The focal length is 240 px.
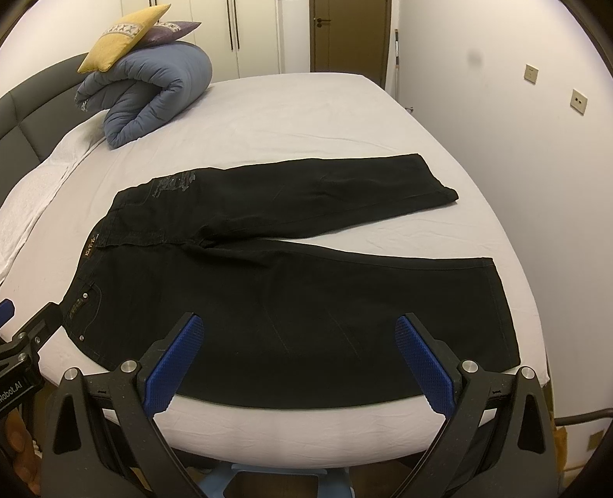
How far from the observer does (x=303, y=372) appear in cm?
25.4

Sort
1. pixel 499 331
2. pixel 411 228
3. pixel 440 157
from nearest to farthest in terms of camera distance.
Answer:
pixel 499 331, pixel 411 228, pixel 440 157

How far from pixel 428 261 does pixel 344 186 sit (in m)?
0.204

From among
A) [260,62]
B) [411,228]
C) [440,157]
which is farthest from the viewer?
[260,62]

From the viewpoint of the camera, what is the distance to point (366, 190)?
43.7cm

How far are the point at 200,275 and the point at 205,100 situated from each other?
1.097m

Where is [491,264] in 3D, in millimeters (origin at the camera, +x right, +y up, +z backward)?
(312, -25, -326)

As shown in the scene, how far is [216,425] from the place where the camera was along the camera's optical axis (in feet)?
0.708

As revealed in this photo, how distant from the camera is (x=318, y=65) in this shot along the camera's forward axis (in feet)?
7.043

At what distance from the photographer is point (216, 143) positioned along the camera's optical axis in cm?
63.5

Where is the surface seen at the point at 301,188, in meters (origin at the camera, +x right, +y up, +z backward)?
(-0.010, 0.111, -0.442)

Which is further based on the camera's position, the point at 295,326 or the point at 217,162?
the point at 217,162

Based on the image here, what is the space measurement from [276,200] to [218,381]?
0.305m

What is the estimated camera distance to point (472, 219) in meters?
0.406

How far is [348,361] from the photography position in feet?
0.848

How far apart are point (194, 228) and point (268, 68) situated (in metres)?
2.512

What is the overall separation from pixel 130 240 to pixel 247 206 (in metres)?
0.246

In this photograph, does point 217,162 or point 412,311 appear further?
point 217,162

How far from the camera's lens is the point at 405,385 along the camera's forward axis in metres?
0.237

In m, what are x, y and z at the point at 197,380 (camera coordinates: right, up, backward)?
(-0.133, -0.161, -0.246)

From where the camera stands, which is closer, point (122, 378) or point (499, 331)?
point (122, 378)

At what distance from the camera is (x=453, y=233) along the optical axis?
38.4 cm

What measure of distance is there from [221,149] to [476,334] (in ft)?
2.289
